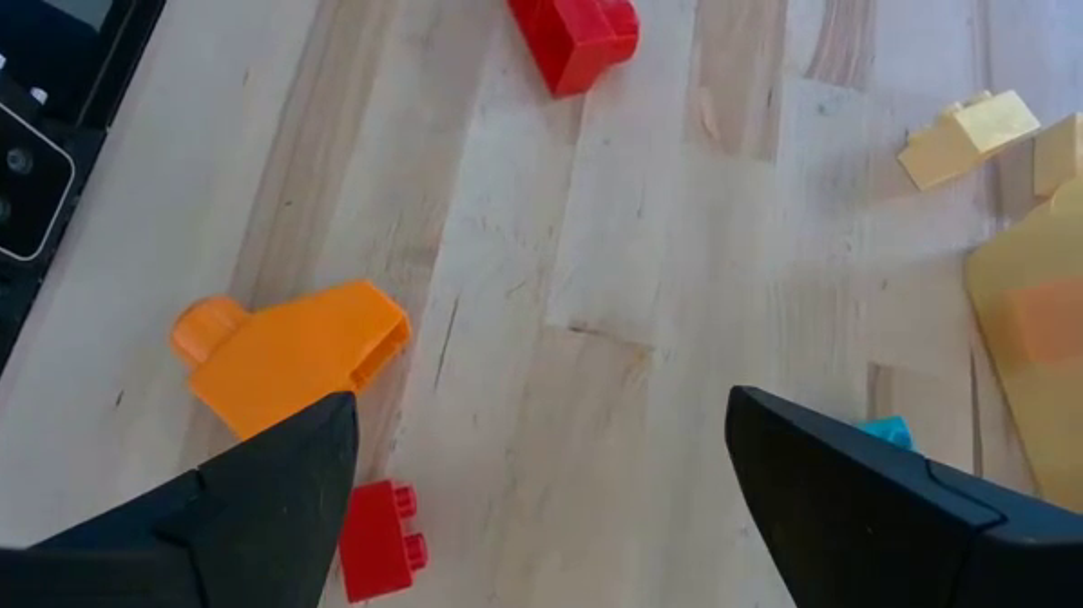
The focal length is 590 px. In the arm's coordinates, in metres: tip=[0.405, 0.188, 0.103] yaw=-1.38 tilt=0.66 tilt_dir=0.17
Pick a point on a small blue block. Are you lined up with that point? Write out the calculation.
Small blue block: at (895, 426)
Going straight down, the gripper lands at: (525, 465)
Gap right in the picture ≈ 0.132 m
Gap up in the picture ≈ 0.012 m
Picture right, in the arm's axes = (cos(yaw), sin(yaw)) = (cos(-1.38), sin(-1.38)) = (0.190, -0.982)
Picture up, in the arm's axes = (-sin(yaw), cos(yaw)) = (0.982, 0.190)
Move = gap right × picture right + gap up × picture up = 0.132 × (0.190, -0.982) + 0.012 × (0.982, 0.190) = (0.037, -0.127) m
Target = tip + move = (0.405, 0.188) + (0.037, -0.127) = (0.442, 0.061) m
Distance to move = √(0.037² + (-0.127)²) = 0.132 m
Lined up (within 0.02 m)? 0.132 ≥ 0.02, so no
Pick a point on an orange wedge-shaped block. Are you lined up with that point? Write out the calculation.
Orange wedge-shaped block: at (272, 359)
Going straight down, the gripper lands at: (525, 465)
Gap right in the picture ≈ -0.082 m
Gap up in the picture ≈ 0.029 m
Picture right, in the arm's axes = (cos(yaw), sin(yaw)) = (cos(-1.38), sin(-1.38)) = (0.190, -0.982)
Picture up, in the arm's axes = (-sin(yaw), cos(yaw)) = (0.982, 0.190)
Move = gap right × picture right + gap up × picture up = -0.082 × (0.190, -0.982) + 0.029 × (0.982, 0.190) = (0.013, 0.086) m
Target = tip + move = (0.405, 0.188) + (0.013, 0.086) = (0.418, 0.274) m
Distance to move = √(0.013² + 0.086²) = 0.087 m
Lined up (within 0.02 m)? 0.087 ≥ 0.02, so no
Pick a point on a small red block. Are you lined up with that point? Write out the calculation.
Small red block: at (381, 551)
Going straight down, the gripper lands at: (525, 465)
Gap right in the picture ≈ -0.044 m
Gap up in the picture ≈ -0.028 m
Picture right, in the arm's axes = (cos(yaw), sin(yaw)) = (cos(-1.38), sin(-1.38)) = (0.190, -0.982)
Picture up, in the arm's axes = (-sin(yaw), cos(yaw)) = (0.982, 0.190)
Move = gap right × picture right + gap up × picture up = -0.044 × (0.190, -0.982) + (-0.028) × (0.982, 0.190) = (-0.036, 0.038) m
Target = tip + move = (0.405, 0.188) + (-0.036, 0.038) = (0.369, 0.226) m
Distance to move = √((-0.036)² + 0.038²) = 0.052 m
Lined up (within 0.02 m)? 0.052 ≥ 0.02, so no
